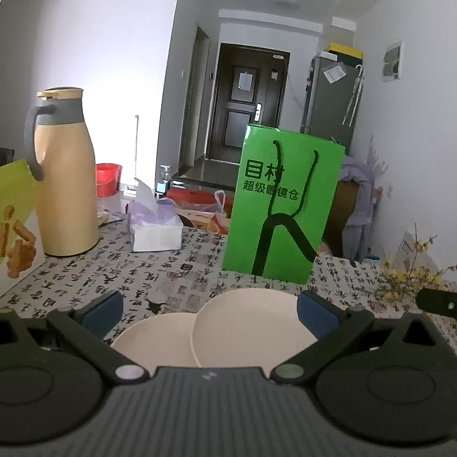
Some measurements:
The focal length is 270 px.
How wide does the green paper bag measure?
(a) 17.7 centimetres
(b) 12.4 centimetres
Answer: (a) 17.7 centimetres
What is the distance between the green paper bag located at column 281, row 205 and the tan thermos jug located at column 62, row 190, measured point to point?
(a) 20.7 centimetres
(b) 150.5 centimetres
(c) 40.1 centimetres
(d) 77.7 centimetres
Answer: (c) 40.1 centimetres
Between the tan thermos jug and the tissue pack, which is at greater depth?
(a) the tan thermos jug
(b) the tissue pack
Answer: (b) the tissue pack
